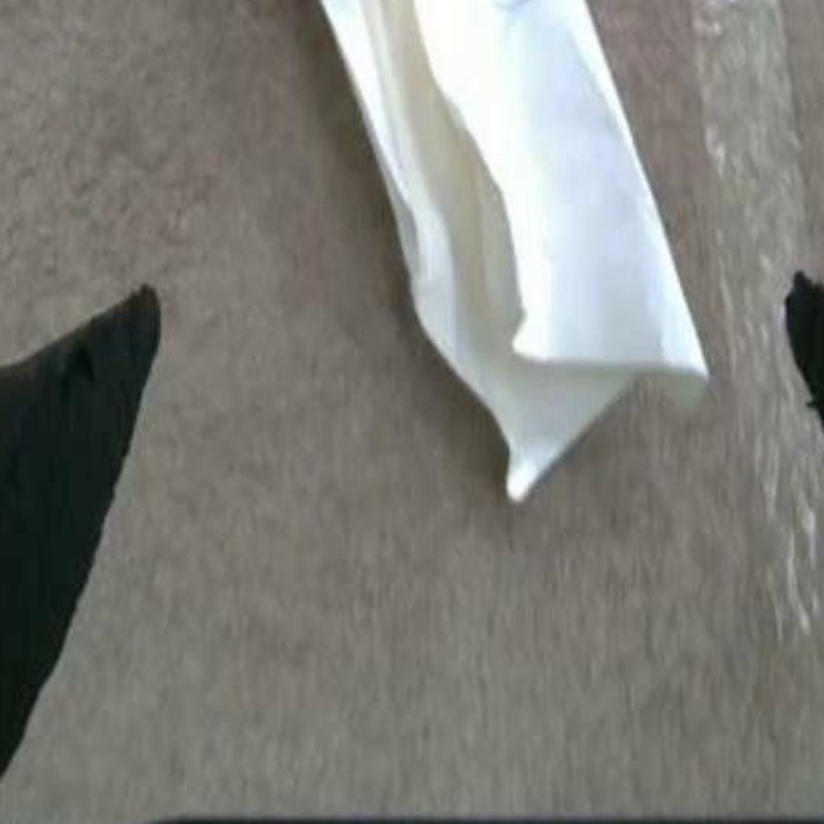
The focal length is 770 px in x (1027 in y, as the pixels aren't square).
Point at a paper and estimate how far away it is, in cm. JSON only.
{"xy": [480, 113], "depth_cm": 24.5}
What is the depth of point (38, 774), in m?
0.243
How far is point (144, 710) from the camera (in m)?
0.249
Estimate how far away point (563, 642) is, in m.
0.270
